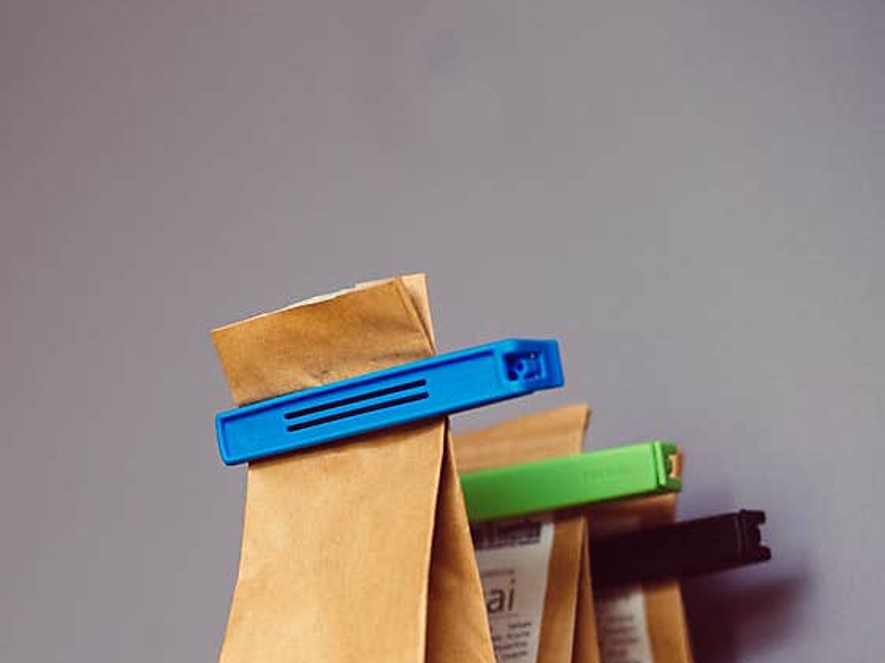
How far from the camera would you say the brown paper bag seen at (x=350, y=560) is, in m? ~0.896 metres
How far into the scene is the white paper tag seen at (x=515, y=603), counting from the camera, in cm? ~95.7 centimetres
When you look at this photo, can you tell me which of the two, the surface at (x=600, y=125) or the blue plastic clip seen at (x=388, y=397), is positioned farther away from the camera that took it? The surface at (x=600, y=125)
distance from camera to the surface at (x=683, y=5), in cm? ~106.1 centimetres
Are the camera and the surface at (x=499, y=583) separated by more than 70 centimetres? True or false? True
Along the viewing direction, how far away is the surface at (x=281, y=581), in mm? ~914 millimetres
